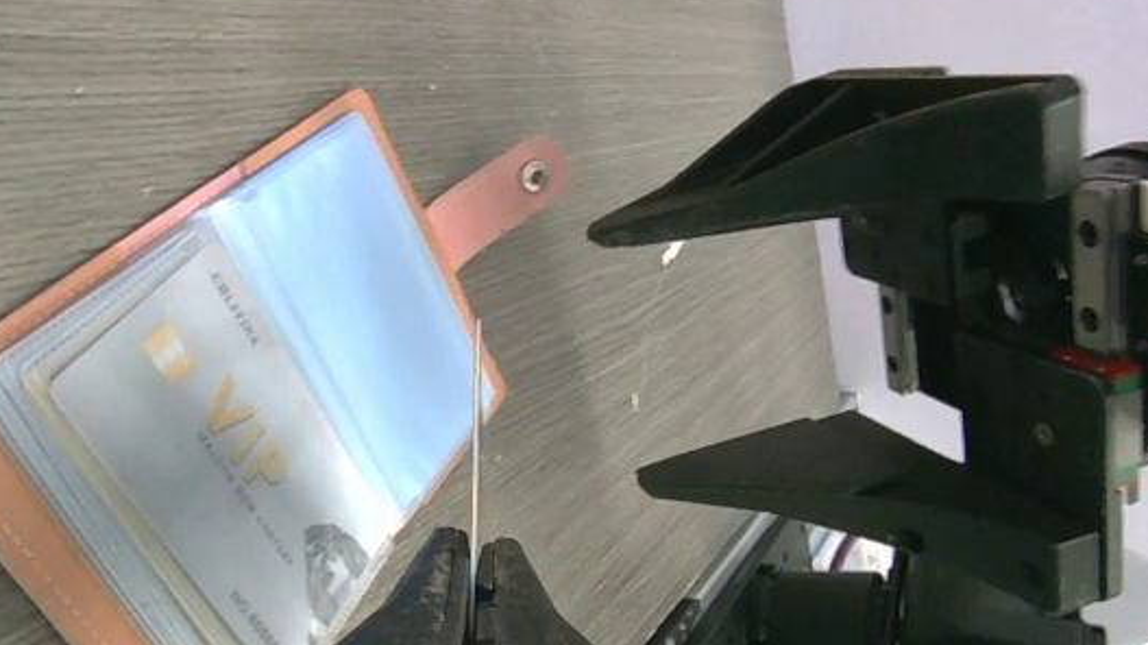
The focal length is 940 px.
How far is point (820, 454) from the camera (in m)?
0.280
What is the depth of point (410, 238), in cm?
26.4
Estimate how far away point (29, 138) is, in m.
0.182
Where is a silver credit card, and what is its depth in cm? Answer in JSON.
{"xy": [186, 404], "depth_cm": 19.2}
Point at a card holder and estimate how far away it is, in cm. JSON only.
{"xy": [51, 471], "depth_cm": 16.9}
